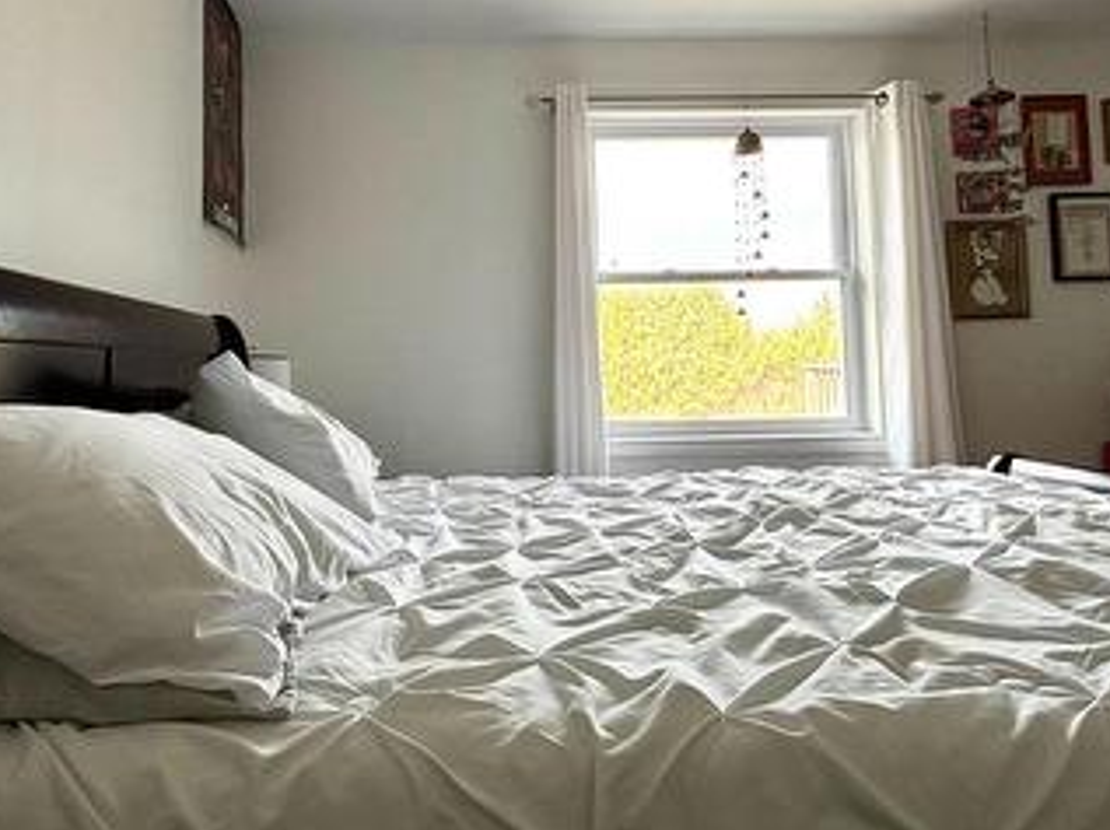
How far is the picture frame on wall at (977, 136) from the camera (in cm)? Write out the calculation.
Endpoints: (971, 104), (971, 162)
True span ~ 24.2 cm
Span in pixels = 162 - 104 = 58 px
Focal length ~ 840 px
Depth = focal length * true span / span in pixels = 840 * 24.2 / 58 = 350.5 cm
